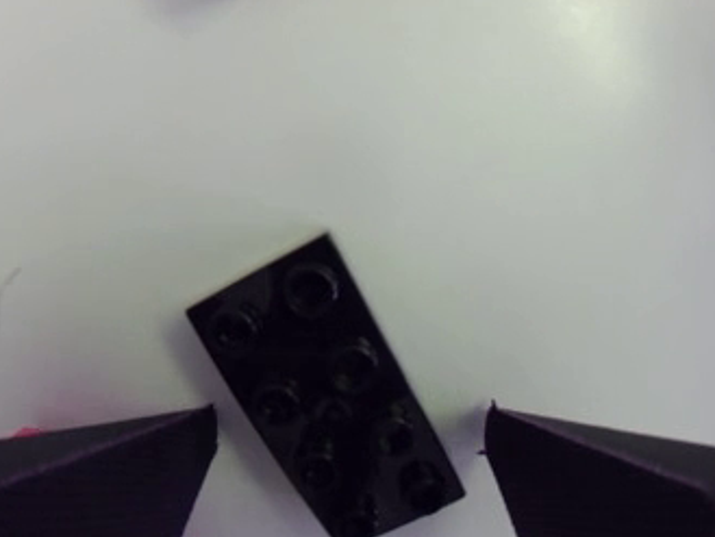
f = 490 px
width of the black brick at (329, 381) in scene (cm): 3.5
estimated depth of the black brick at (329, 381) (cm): 10.7
